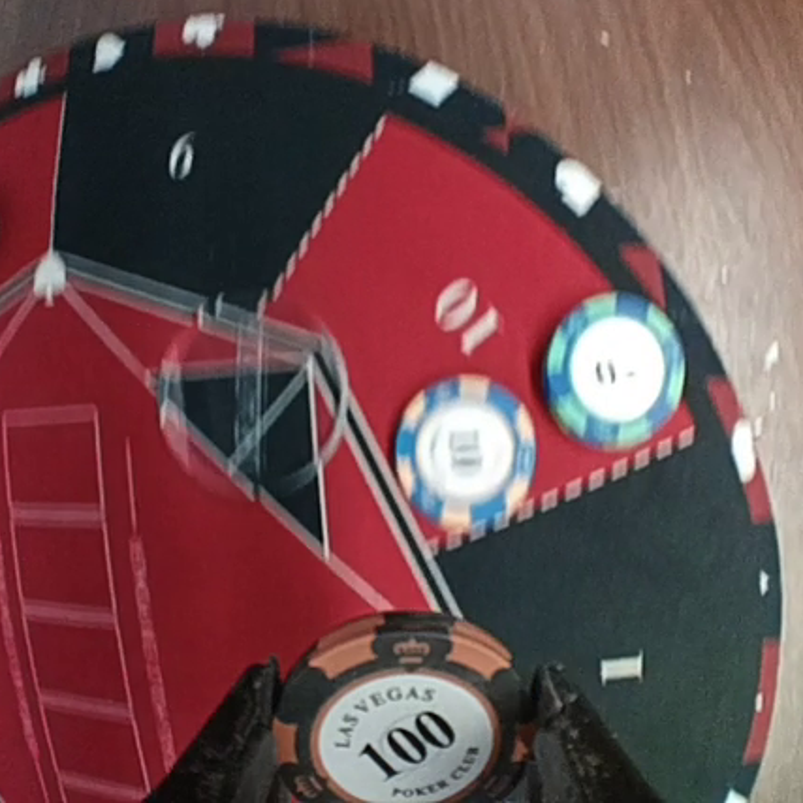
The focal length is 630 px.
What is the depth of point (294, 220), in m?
0.197
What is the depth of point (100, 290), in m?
0.205
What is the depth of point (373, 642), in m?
0.083
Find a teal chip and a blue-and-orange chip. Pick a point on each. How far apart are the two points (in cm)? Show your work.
Teal chip: at (615, 367), depth ≈ 17.0 cm
Blue-and-orange chip: at (467, 452), depth ≈ 17.8 cm
Gap in the image plane ≈ 4.8 cm
Depth gap = 17.8 − 17.0 = 0.8 cm
Total distance = √(gap in the image plane² + depth gap²) = √(4.8² + 0.8²) = 4.9 cm
